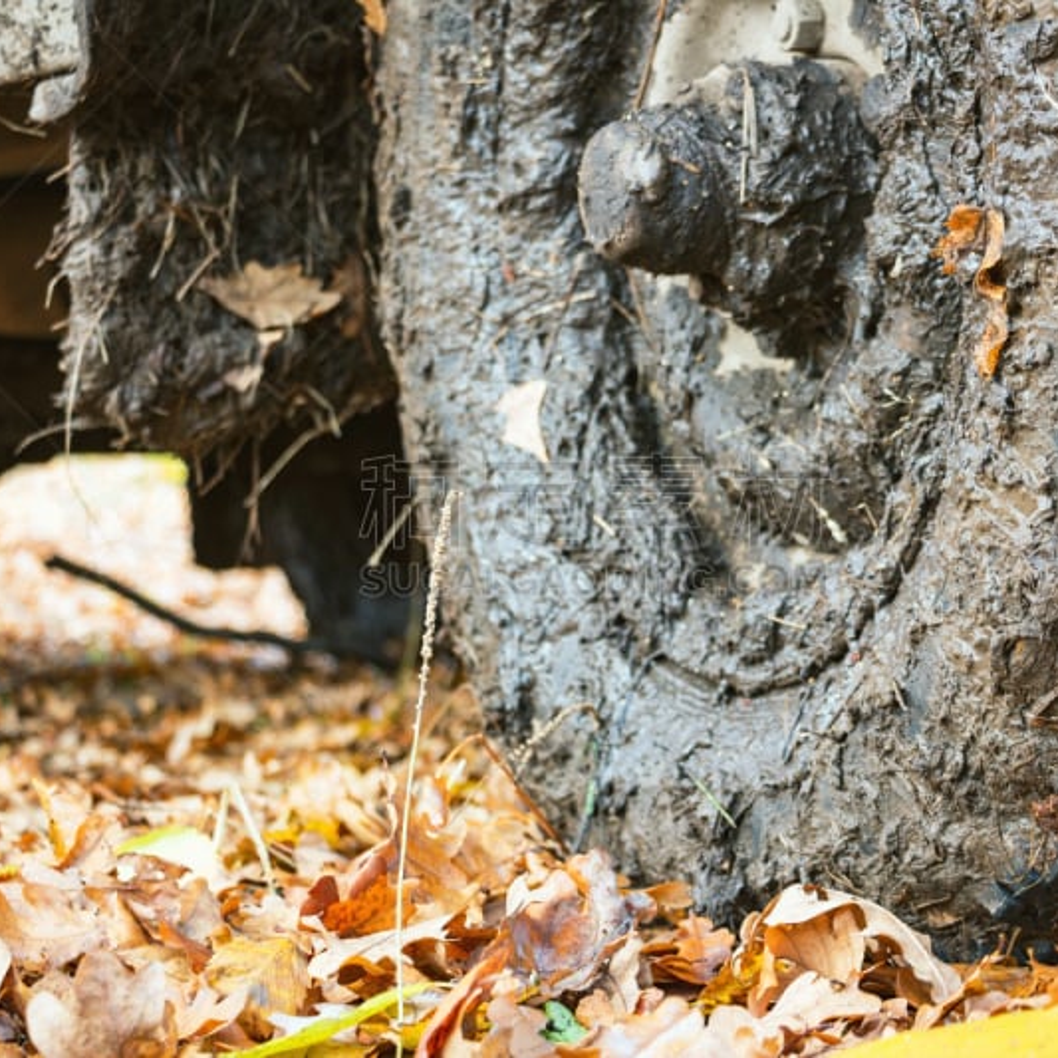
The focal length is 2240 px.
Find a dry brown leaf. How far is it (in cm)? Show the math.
Pixel: (850, 941)
Edge pixels: (765, 910), (961, 983)
Span in the image = sqrt((961 - 765)^2 + (983 - 910)^2) = 209 px
Physical span ≈ 9.6 cm
Distance from the camera = focal length * physical span / span in the image = 2240 * 9.6 / 209 = 102.9 cm
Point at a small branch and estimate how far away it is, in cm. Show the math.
Pixel: (173, 616)
Edge pixels: (44, 564), (318, 652)
Span in the image = sqrt((318 - 44)^2 + (652 - 564)^2) = 288 px
Physical span ≈ 25.1 cm
Distance from the camera = focal length * physical span / span in the image = 2240 * 25.1 / 288 = 195.2 cm
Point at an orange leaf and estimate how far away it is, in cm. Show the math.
Pixel: (985, 276)
Edge pixels: (969, 207), (995, 372)
Span in the image = sqrt((995 - 969)^2 + (372 - 207)^2) = 167 px
Physical span ≈ 7.4 cm
Distance from the camera = focal length * physical span / span in the image = 2240 * 7.4 / 167 = 99.3 cm
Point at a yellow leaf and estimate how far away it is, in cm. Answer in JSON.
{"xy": [995, 1039], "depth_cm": 88.8}
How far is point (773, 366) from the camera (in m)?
1.197
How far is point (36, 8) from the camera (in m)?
1.259
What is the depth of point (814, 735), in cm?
110.4
